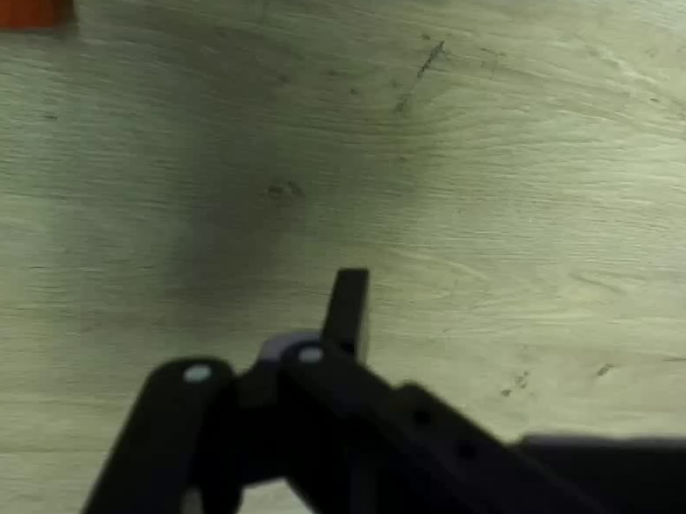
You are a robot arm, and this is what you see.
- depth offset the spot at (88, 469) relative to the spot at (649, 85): 9 centimetres
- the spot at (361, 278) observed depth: 15 centimetres
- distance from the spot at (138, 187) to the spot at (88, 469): 21 centimetres
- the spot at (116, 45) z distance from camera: 30 centimetres
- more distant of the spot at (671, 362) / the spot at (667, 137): the spot at (671, 362)
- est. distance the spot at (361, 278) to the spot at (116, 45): 21 centimetres
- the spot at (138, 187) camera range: 34 centimetres
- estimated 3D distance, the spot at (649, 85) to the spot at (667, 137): 4 centimetres
